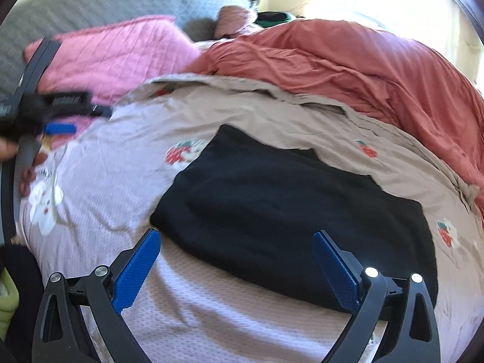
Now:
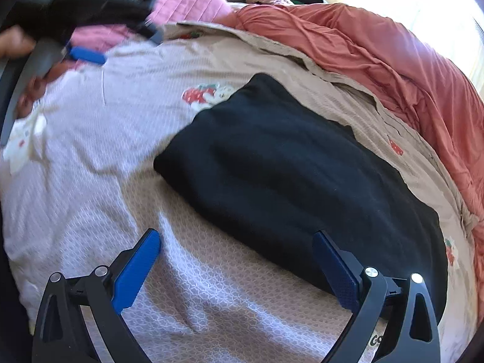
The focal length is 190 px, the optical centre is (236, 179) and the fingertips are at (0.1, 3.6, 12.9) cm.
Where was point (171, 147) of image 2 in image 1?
[161, 205]
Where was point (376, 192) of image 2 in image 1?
[333, 206]
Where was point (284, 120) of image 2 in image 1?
[241, 166]
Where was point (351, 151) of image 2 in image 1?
[307, 176]
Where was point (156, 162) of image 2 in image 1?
[151, 218]
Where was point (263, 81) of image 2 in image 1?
[225, 132]
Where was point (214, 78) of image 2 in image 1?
[190, 134]
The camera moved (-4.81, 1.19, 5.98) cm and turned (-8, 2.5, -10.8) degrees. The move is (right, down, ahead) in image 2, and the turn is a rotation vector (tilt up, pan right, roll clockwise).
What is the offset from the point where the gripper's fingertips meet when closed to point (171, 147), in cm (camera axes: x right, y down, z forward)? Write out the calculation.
Match in image 1: (161, 205)
Lens distortion: too large to triangulate
Depth by eye ≈ 13.7 cm
Right of the camera ≈ -4.9 cm
Down from the camera ≈ -2.4 cm
Offset = (right, down, depth) − fingertips = (-4.9, -2.4, 13.7) − (0.1, 3.6, 12.9) = (-5.0, -6.0, 0.8) cm
If I closed now, would that point be between the fingertips? no
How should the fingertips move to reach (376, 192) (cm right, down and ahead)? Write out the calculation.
Match in image 1: (333, 206)
Lens distortion: too large to triangulate
Depth by eye ≈ 16.9 cm
Right of the camera ≈ 15.6 cm
Down from the camera ≈ 1.5 cm
Offset = (right, down, depth) − fingertips = (15.6, 1.5, 16.9) − (0.1, 3.6, 12.9) = (15.5, -2.1, 4.0) cm
If I closed now, would that point be between the fingertips? no
